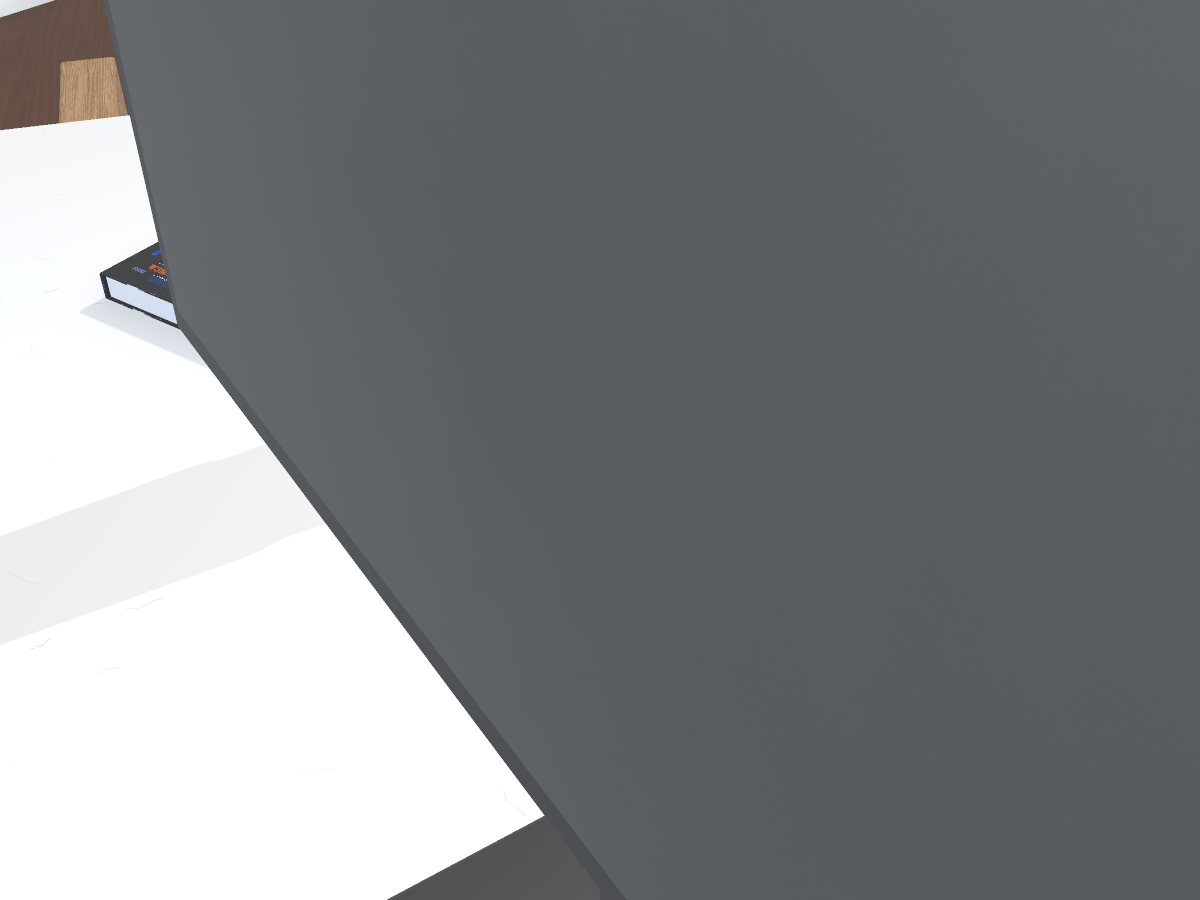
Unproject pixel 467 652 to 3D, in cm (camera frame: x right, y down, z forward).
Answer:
(-3.4, 5.1, 33.6)

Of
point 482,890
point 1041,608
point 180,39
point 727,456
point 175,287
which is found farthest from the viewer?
point 175,287

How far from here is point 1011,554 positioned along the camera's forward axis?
151 mm

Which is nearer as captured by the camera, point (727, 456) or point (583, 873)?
point (727, 456)

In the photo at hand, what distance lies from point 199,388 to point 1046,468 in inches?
23.44

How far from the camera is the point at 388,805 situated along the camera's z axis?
0.475 metres

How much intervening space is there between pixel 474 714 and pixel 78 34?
3540 mm

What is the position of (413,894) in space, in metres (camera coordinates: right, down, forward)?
(-0.061, 0.146, 0.435)

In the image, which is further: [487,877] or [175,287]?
[175,287]

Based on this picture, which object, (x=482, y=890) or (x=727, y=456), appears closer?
(x=727, y=456)

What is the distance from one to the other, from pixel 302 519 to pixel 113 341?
19.4cm

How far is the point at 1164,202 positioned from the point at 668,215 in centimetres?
8.1

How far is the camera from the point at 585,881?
439 millimetres

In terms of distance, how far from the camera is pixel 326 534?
0.591 m

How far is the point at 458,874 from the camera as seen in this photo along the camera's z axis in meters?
0.441

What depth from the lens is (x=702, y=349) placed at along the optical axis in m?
0.192

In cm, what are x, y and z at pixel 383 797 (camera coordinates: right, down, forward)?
(-7.8, 12.5, 47.8)

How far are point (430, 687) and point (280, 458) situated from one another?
12.8 centimetres

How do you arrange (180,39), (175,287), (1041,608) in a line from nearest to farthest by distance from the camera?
(1041,608) < (180,39) < (175,287)

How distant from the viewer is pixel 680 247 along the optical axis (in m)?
0.188

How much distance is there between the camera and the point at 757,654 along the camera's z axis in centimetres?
20.9

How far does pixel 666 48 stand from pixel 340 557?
434 mm

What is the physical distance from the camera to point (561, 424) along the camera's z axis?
0.242m
